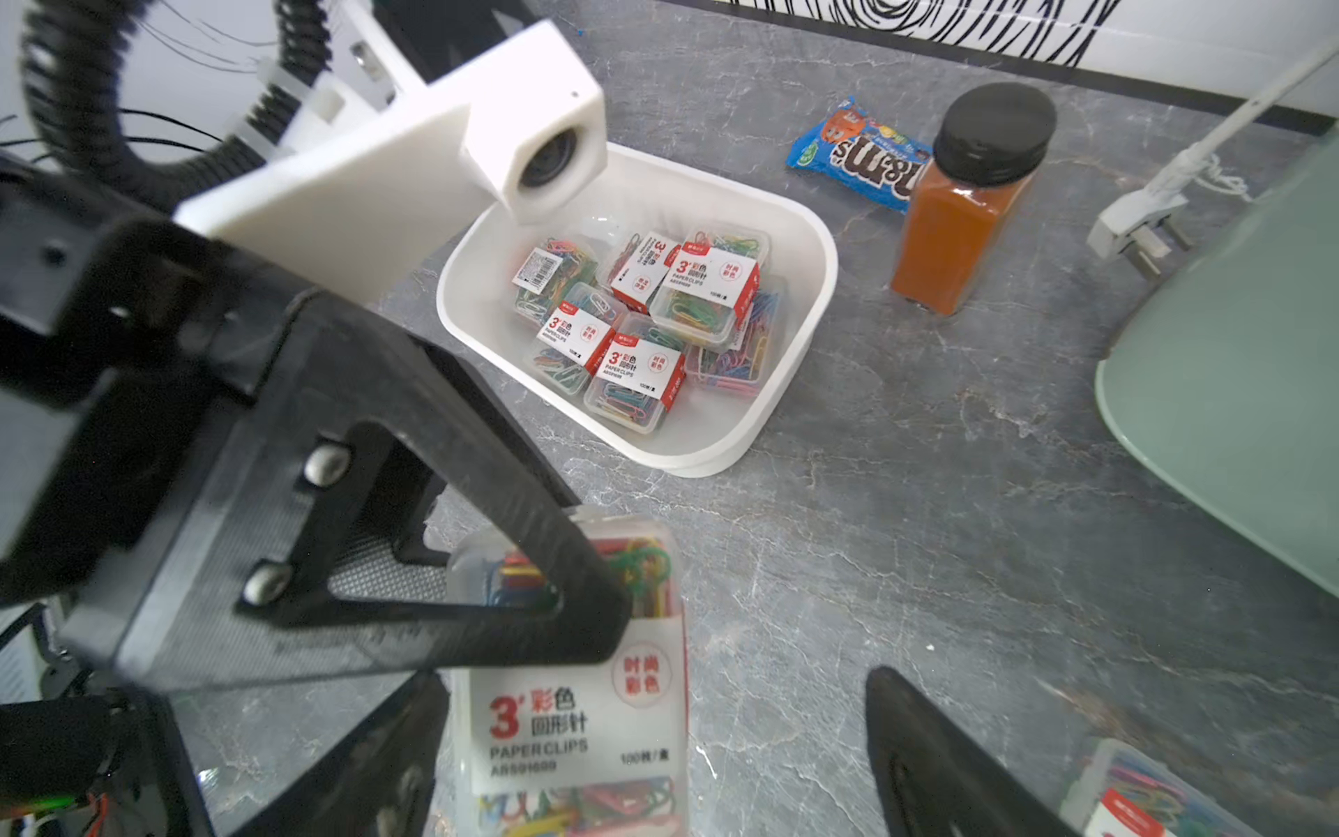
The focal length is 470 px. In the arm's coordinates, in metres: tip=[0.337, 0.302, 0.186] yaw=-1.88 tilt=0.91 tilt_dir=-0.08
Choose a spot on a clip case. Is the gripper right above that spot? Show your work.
Clip case: pixel (581, 725)
Spot straight below the gripper: (667, 681)
Gap right in the picture: about -0.018 m
Gap up in the picture: about -0.008 m
Picture right, in the arm's axes = (cos(yaw), sin(yaw)) = (cos(-1.88), sin(-1.88)) = (-0.304, -0.953)
Picture up, in the arm's axes = (-sin(yaw), cos(yaw)) = (0.953, -0.304)
Move = gap right * picture right + gap up * picture up = -0.018 * (-0.304, -0.953) + (-0.008) * (0.953, -0.304) = (-0.002, 0.020) m
New position = tip + move = (0.337, 0.302) + (-0.002, 0.020) = (0.335, 0.322) m
Distance to move = sqrt((-0.002)^2 + 0.020^2) = 0.02010 m
Lined up (within 0.02 m)? 0.02010 >= 0.02, so no
